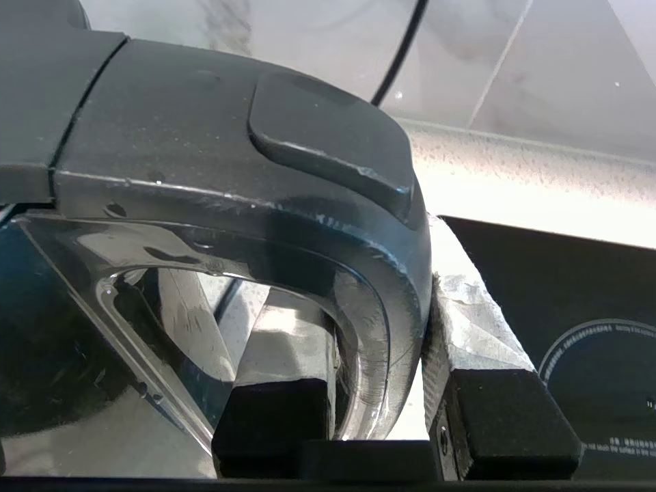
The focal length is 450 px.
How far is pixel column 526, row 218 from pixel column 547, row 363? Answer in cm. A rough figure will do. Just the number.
14
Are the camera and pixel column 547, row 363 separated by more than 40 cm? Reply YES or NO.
NO
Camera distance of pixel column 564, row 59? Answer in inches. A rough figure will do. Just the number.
13
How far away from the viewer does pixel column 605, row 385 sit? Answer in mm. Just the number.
319
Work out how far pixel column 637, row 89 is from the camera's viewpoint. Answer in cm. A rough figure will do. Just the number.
36
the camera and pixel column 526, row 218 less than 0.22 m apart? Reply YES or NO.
NO
